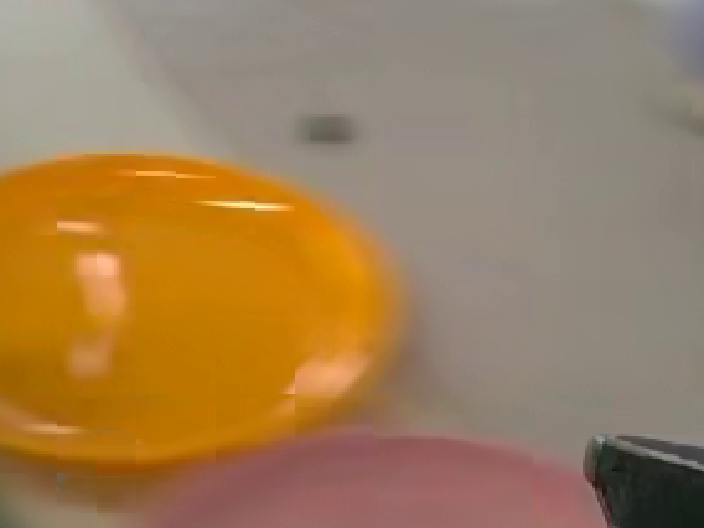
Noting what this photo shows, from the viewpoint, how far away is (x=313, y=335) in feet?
1.237

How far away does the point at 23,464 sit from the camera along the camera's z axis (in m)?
0.299

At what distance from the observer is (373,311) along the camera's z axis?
14.84 inches

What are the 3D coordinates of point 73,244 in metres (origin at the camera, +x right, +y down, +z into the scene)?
(-0.118, -0.009, 0.409)

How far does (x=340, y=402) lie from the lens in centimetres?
33.6

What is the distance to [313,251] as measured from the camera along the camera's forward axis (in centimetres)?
41.6

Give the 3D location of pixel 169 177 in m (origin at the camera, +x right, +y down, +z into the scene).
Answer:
(-0.082, -0.039, 0.441)

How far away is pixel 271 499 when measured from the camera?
0.966 feet

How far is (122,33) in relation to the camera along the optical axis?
63.4 centimetres

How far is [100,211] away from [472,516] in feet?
0.713

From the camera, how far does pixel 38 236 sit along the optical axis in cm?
40.9

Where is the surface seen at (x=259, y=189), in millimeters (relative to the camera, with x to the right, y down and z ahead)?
(-41, -32, 437)

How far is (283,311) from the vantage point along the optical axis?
392 mm
